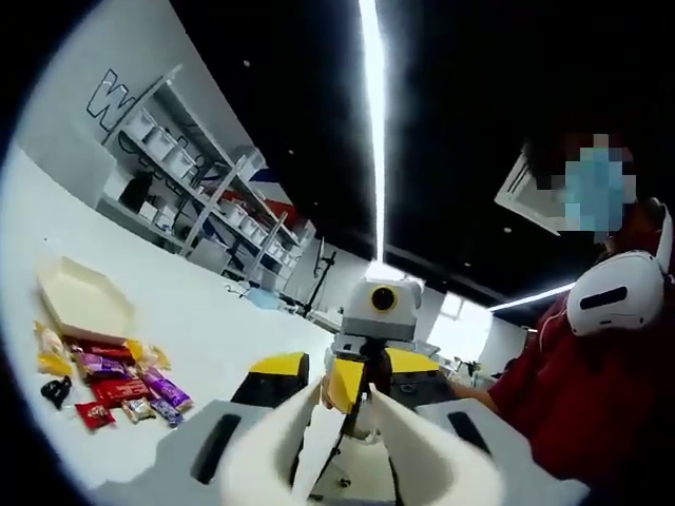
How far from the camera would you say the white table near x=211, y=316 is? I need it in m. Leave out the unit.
0.586
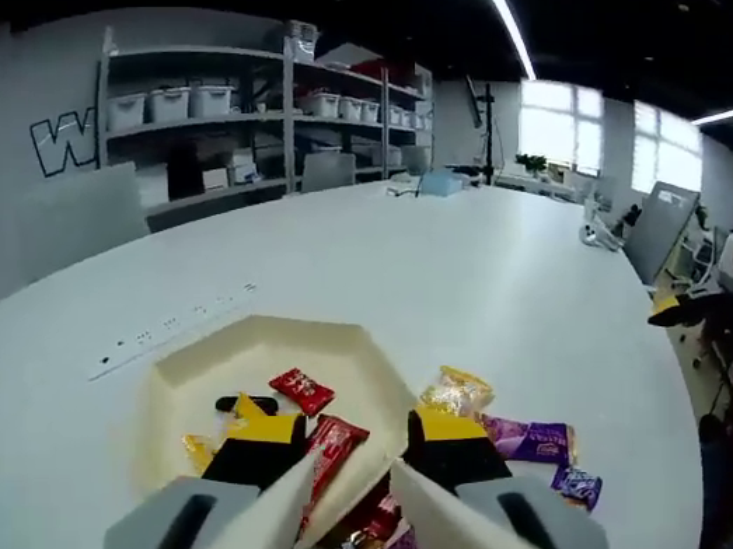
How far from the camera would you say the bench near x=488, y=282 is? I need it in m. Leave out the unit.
0.417
